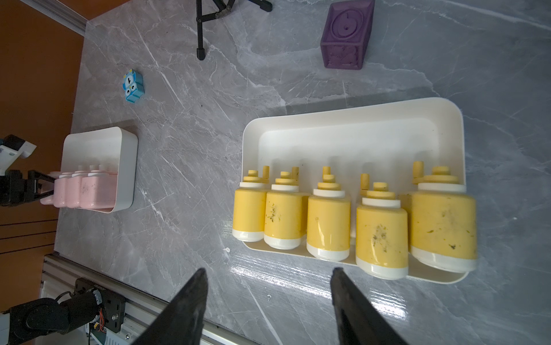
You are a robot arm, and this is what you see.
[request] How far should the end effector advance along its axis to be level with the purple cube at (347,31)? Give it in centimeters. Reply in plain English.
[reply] Approx. 23.4 cm.
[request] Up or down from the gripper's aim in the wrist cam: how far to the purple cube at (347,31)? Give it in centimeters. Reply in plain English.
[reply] Target offset 12.4 cm up.
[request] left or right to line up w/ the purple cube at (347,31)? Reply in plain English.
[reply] I'm going with right.
